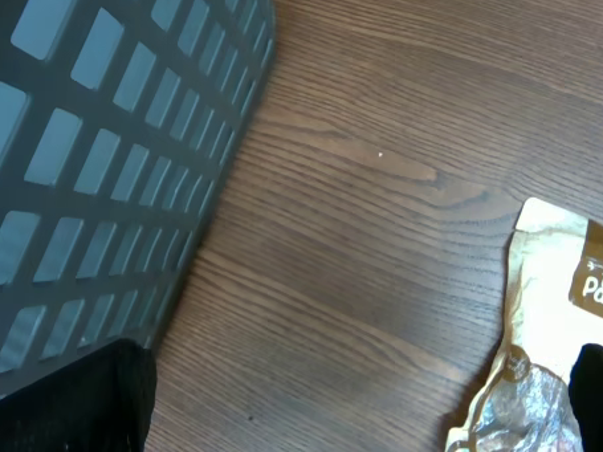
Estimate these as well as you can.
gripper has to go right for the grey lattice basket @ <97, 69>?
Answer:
no
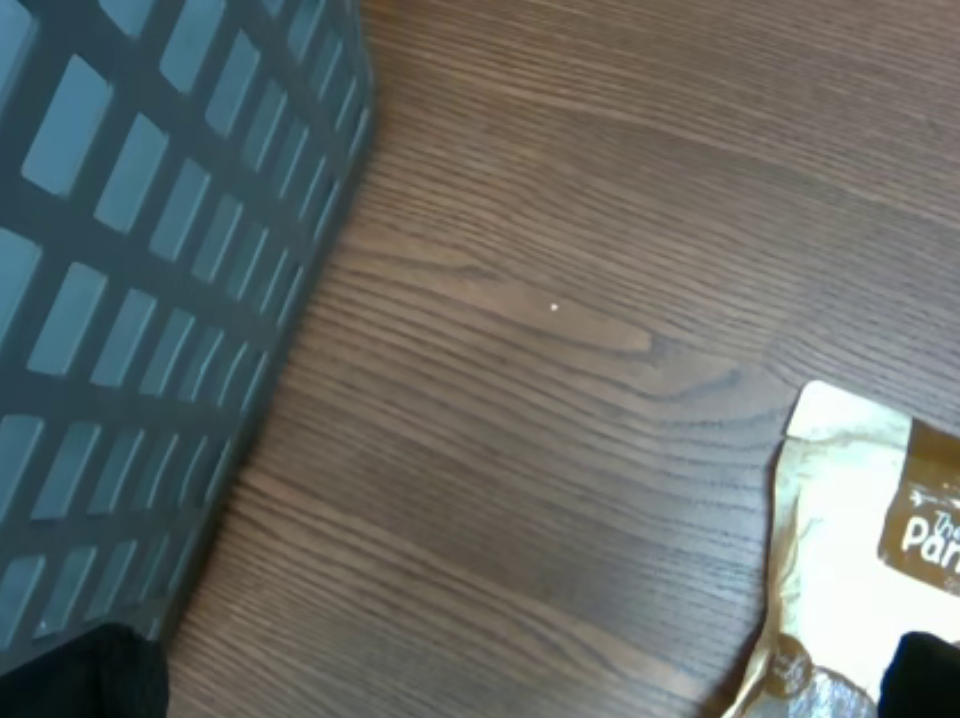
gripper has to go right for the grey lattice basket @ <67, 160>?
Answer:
no
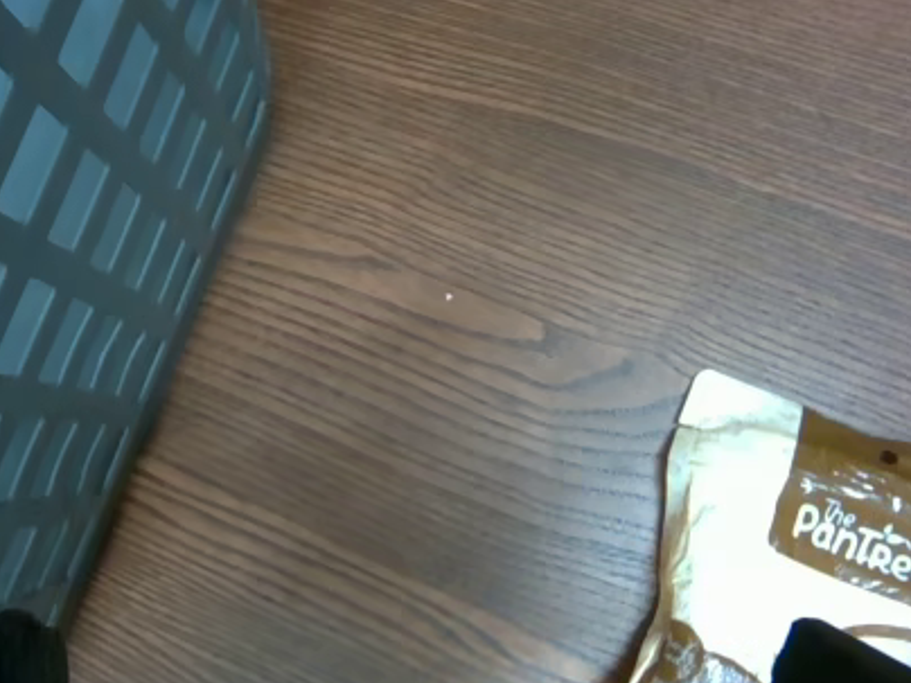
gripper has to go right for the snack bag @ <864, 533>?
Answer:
yes
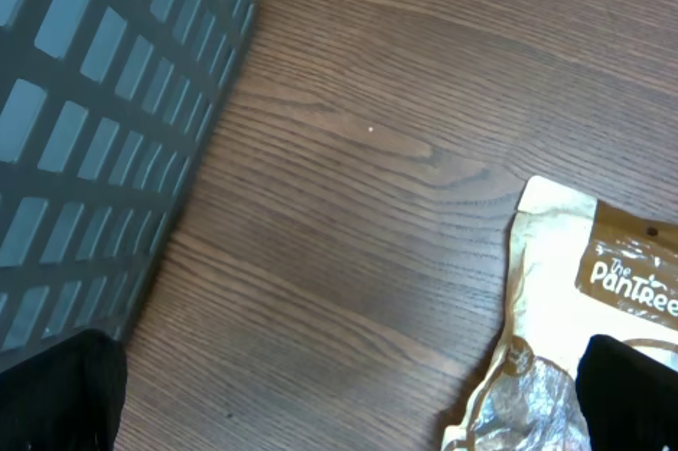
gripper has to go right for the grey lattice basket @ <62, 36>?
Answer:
no
